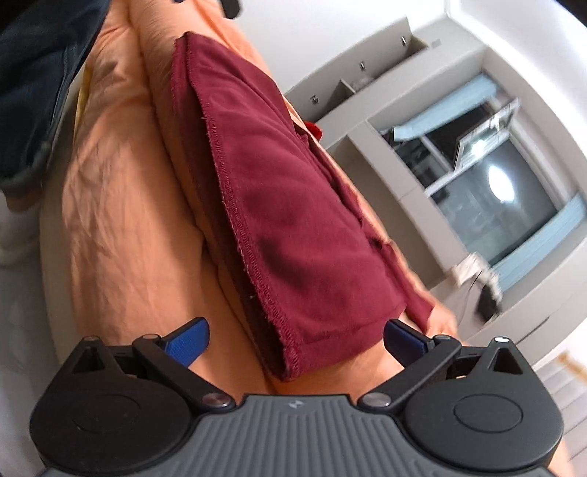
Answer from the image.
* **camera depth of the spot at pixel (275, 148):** 0.2 m
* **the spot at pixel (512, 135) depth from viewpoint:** 2.1 m
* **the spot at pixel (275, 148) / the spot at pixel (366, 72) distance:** 2.7 m
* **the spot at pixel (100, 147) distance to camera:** 0.2 m
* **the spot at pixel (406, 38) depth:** 2.0 m
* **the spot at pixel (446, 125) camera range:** 2.4 m
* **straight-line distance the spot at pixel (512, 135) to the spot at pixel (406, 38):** 1.5 m
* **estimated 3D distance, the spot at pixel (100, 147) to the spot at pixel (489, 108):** 3.4 m
